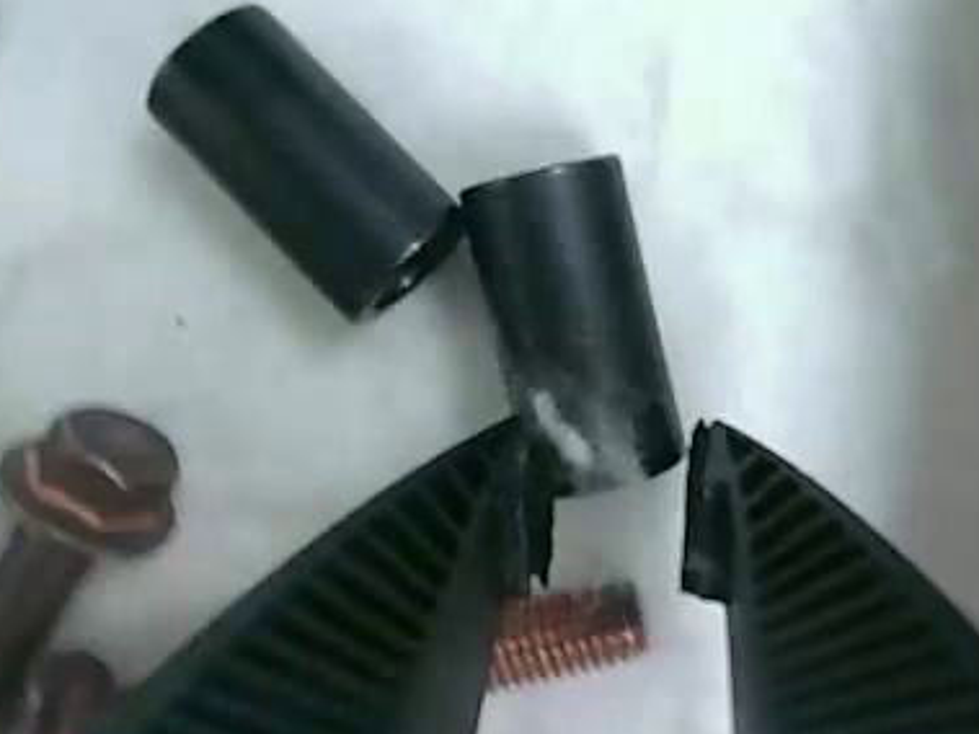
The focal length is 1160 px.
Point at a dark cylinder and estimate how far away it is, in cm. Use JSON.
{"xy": [554, 231], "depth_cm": 14.2}
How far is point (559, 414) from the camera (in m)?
0.143
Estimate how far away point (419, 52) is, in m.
0.164
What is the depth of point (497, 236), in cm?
14.4
